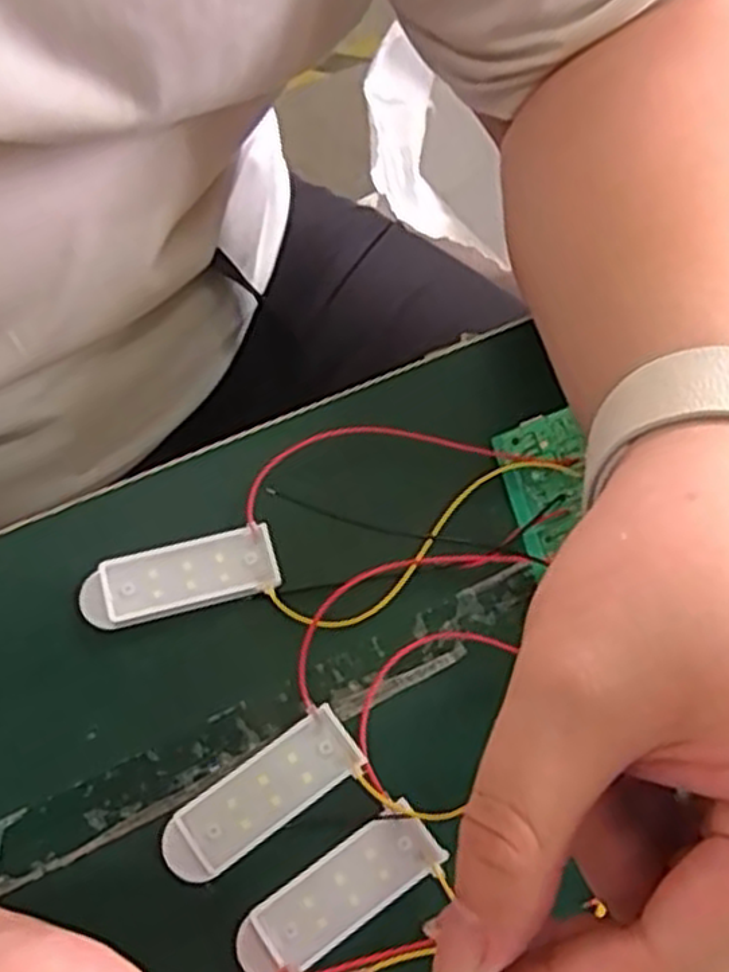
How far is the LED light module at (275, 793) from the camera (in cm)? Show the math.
Endpoints: (166, 864), (347, 731)
True span ≈ 6.1 cm
Span in pixels = √((347 − 166)² + (864 − 731)²) = 225 px
Focal length ≈ 910 px
Distance = focal length × true span ÷ span in pixels = 910 × 6.1 ÷ 225 = 24.7 cm
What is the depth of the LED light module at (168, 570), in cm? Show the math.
Endpoints: (78, 604), (275, 554)
True span ≈ 6.1 cm
Span in pixels = √((275 − 78)² + (604 − 554)²) = 203 px
Distance = focal length × true span ÷ span in pixels = 910 × 6.1 ÷ 203 = 27.3 cm
